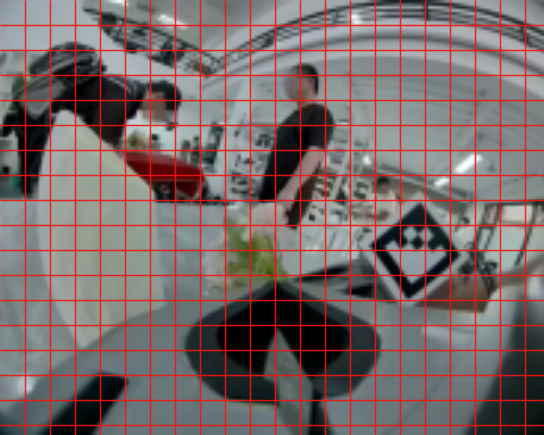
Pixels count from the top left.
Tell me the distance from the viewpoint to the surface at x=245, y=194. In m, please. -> Approx. 2.37 m
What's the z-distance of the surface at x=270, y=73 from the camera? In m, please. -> Approx. 1.92 m
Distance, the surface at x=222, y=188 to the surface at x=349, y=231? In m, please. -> Approx. 2.18 m
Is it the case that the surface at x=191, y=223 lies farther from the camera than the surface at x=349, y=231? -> No
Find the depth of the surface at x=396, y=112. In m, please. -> Approx. 2.10 m
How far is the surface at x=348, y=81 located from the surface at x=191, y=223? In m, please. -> Approx. 2.80 m
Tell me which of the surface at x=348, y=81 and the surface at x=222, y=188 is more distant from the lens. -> The surface at x=222, y=188
